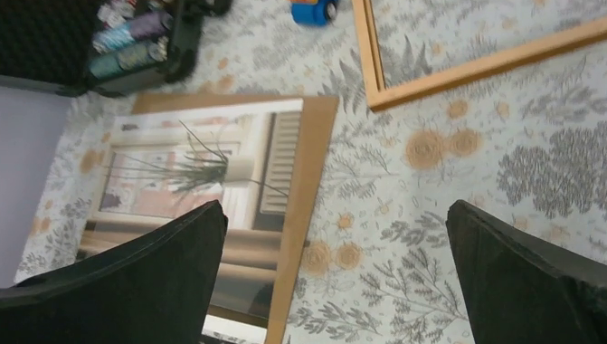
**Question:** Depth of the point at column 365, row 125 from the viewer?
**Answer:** That's 45.7 centimeters.

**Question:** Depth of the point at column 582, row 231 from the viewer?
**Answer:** That's 31.8 centimeters.

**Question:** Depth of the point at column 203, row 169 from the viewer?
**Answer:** That's 57.2 centimeters.

